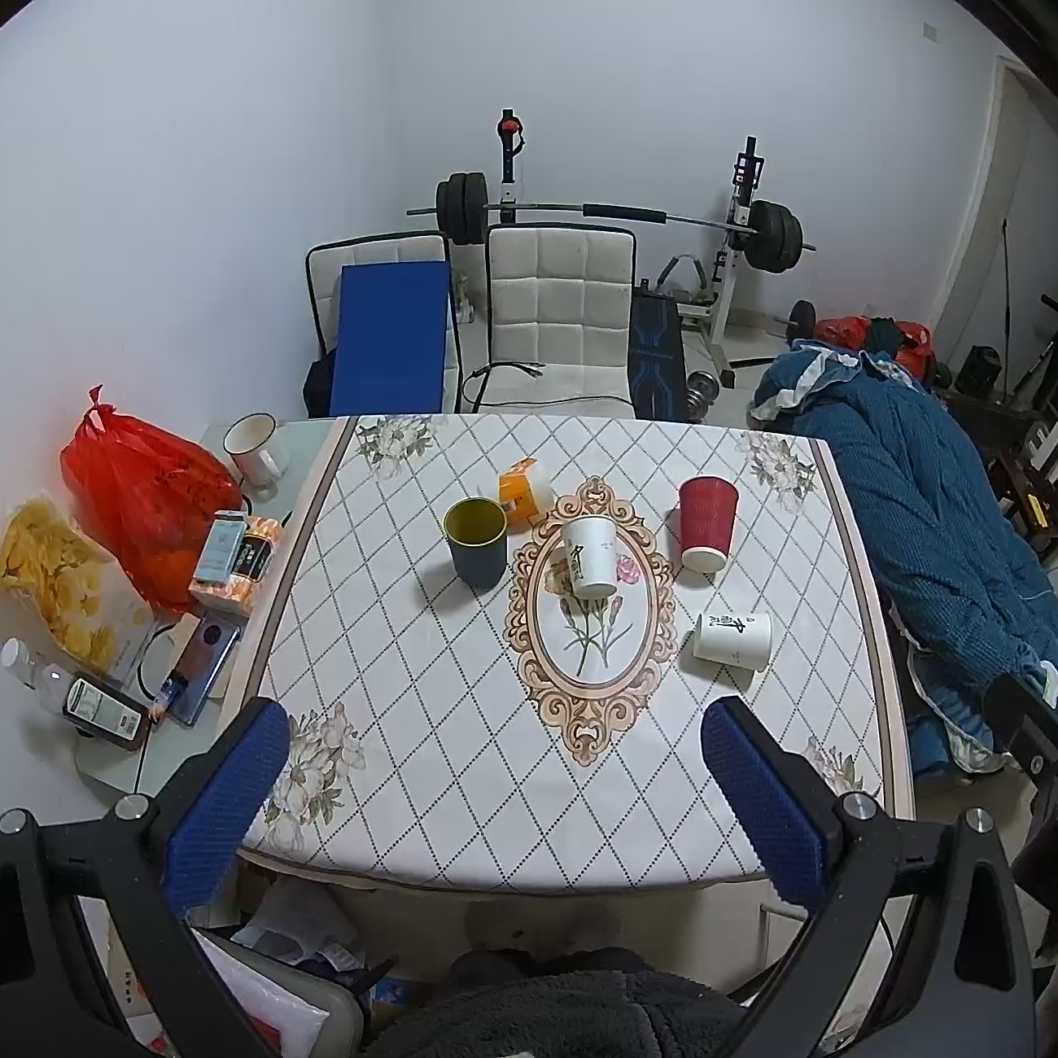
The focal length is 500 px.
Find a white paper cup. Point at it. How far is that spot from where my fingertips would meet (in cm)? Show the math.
Where the fingertips would meet: pixel (492, 684), depth ≈ 13.1 cm
White paper cup: pixel (591, 558), depth ≈ 59.3 cm
Ahead = object depth - fingertip depth = 59.3 - 13.1 = 46.2 cm
Right of the fingertips ≈ 11.7 cm
Down from the fingertips ≈ -2.9 cm
Distance = √(ahead² + right² + down²) = √(46.2² + 11.7² + (-2.9)²) = 47.7 cm
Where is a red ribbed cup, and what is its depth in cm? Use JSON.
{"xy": [707, 522], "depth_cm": 60.5}
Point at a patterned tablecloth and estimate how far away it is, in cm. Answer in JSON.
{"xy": [410, 733], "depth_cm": 54.3}
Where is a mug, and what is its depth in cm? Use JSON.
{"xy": [255, 448], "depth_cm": 69.7}
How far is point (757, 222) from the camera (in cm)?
151.1
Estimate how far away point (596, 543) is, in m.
0.599
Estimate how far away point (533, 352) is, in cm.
136.3
